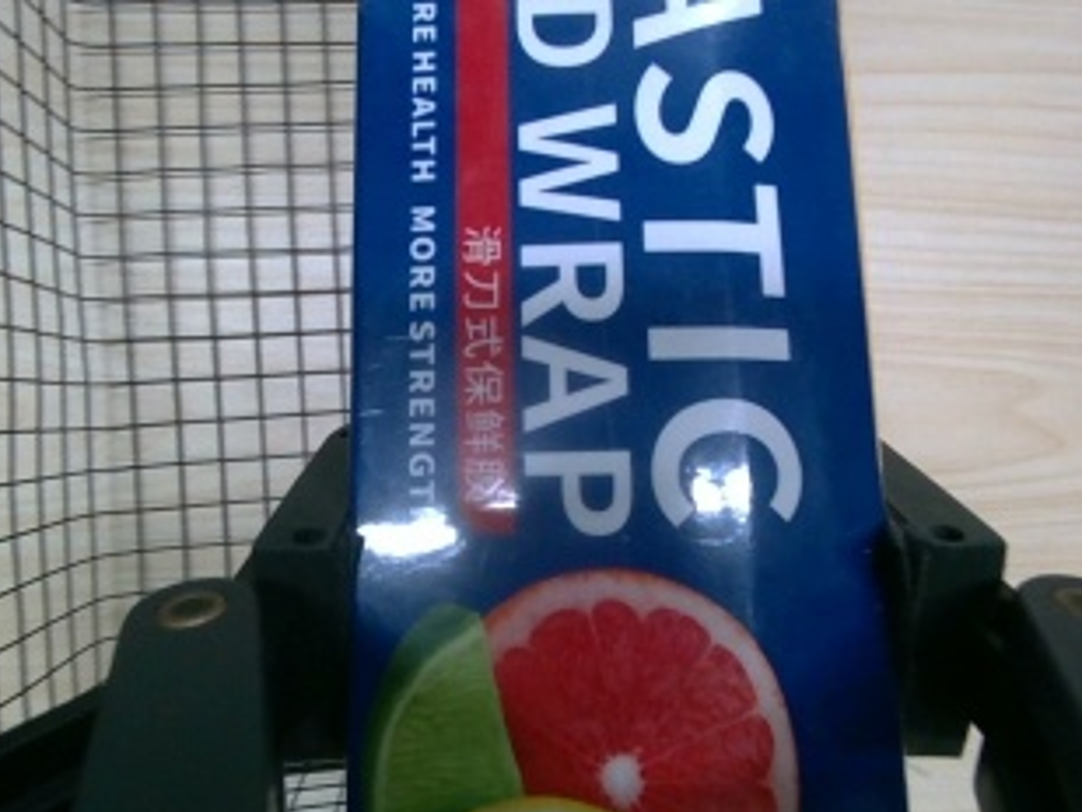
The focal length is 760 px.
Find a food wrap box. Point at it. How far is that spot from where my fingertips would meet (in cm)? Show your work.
Where the fingertips would meet: pixel (586, 470), depth ≈ 11.4 cm
Food wrap box: pixel (621, 680), depth ≈ 7.3 cm
Ahead = object depth - fingertip depth = 7.3 - 11.4 = -4.1 cm
Right of the fingertips ≈ 0.0 cm
Down from the fingertips ≈ 1.8 cm
Straight-line distance = √(ahead² + right² + down²) = √((-4.1)² + 0.0² + 1.8²) = 4.5 cm
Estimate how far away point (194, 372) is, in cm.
23.8
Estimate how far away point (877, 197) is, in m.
0.263
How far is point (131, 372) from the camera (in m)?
0.235
